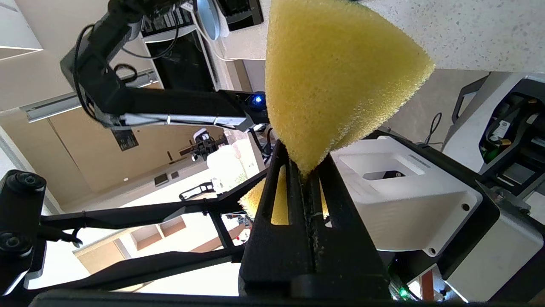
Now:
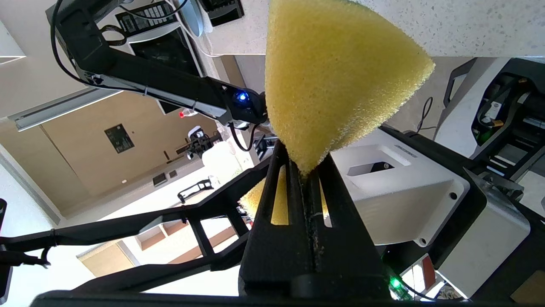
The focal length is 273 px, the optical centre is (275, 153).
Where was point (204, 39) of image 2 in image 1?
[219, 42]
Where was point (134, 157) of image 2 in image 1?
[137, 157]
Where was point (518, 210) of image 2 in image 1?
[531, 224]
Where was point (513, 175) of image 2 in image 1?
[520, 193]
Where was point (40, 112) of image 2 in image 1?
[52, 105]
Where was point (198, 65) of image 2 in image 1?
[210, 69]
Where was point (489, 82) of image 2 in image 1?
[498, 101]
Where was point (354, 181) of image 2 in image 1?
[373, 184]
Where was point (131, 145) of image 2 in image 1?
[136, 144]
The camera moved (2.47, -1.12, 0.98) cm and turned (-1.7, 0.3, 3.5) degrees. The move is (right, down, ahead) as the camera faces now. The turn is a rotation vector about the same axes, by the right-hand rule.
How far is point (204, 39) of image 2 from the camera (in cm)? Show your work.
Same point in image 1: (219, 42)
Lens distortion: small
Without the rotation = (219, 42) rotated by (1.7, -0.3, -3.5) degrees = (210, 36)
Parallax in x = 210 - 204 = 6 px, too small to triangulate
Depth by eye ≈ 124.4 cm
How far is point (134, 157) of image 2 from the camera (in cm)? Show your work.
Same point in image 1: (137, 157)
Lens distortion: small
Without the rotation = (137, 157) rotated by (1.7, -0.3, -3.5) degrees = (136, 157)
Parallax in x = 136 - 134 = 2 px, too small to triangulate
Depth by eye ≈ 419.1 cm
